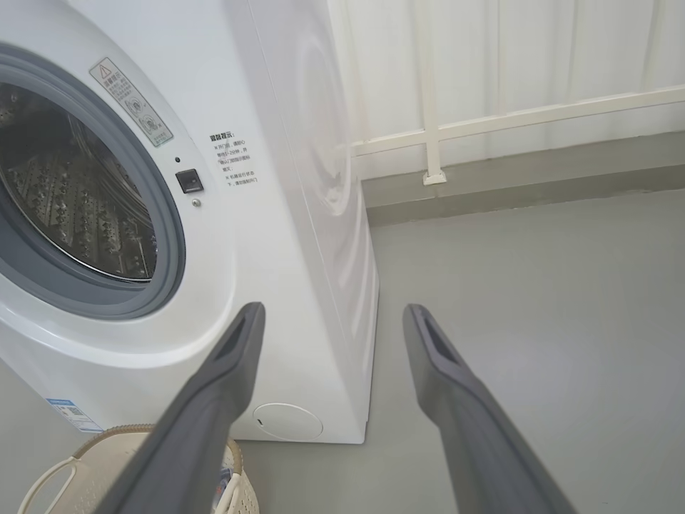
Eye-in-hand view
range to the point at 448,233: 108.4 cm
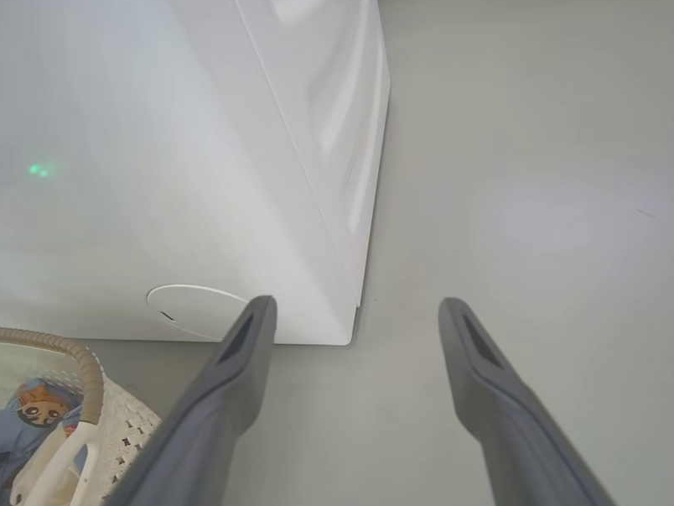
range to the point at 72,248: 29.6 cm
